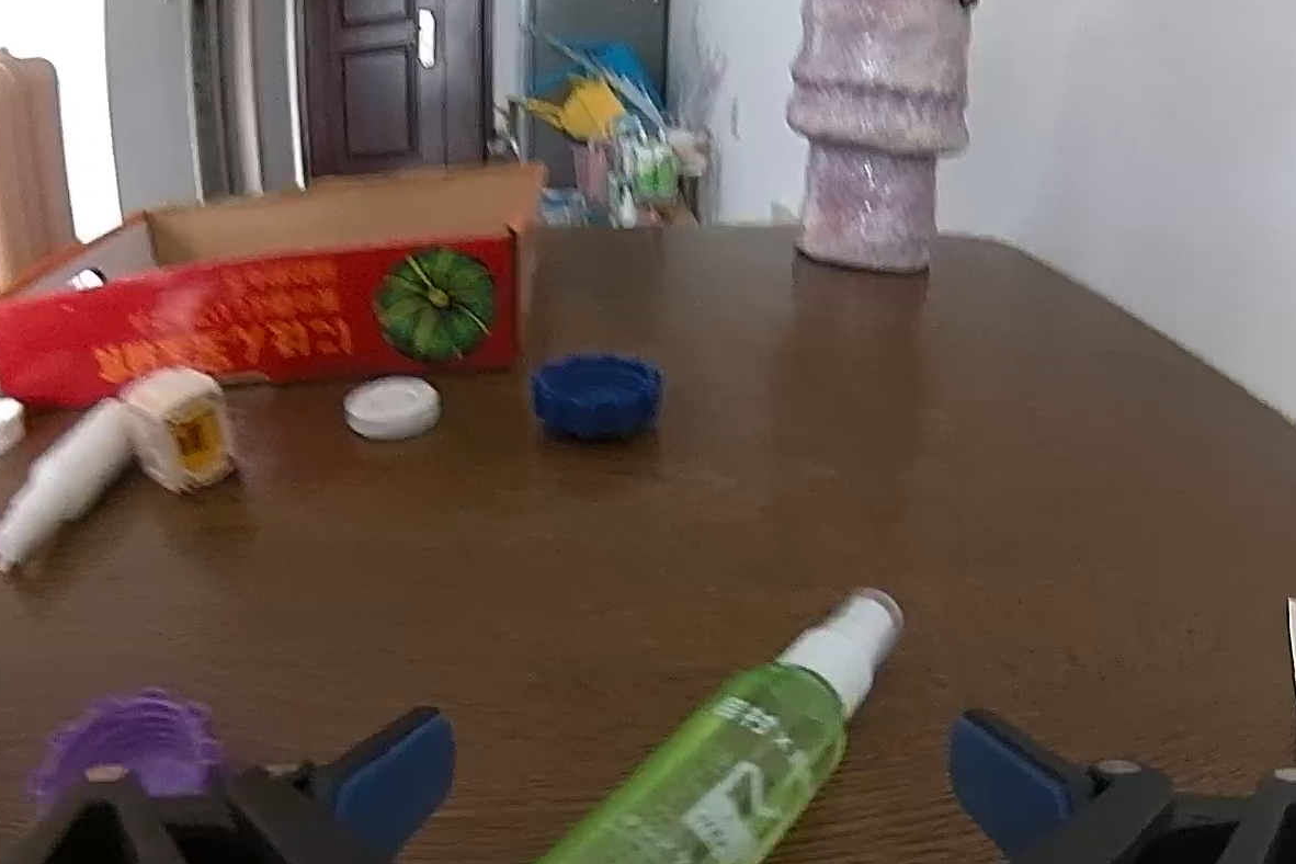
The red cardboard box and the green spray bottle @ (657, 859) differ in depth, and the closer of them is the green spray bottle.
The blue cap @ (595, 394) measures 52 mm across.
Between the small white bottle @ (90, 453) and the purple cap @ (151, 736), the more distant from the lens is the small white bottle.
